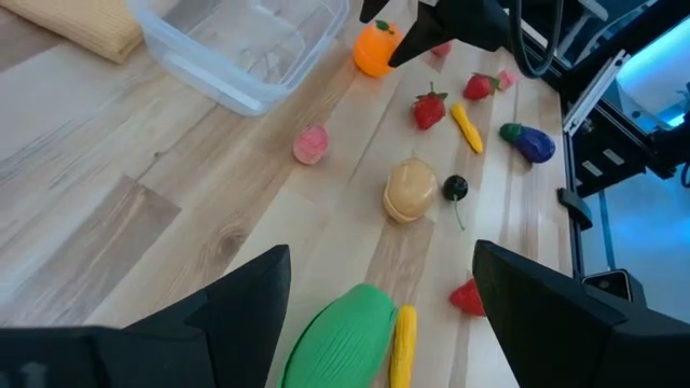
If the only one of the green ribbed vegetable seen at [339, 351] and the orange fruit seen at [377, 42] left unmoved is the one nearest the lens, is the green ribbed vegetable seen at [339, 351] left unmoved? yes
If a second camera were placed far out along the first camera's view direction, facing back at it, which object would it see as closer, the green ribbed vegetable seen at [339, 351] or the orange fruit seen at [377, 42]? the orange fruit
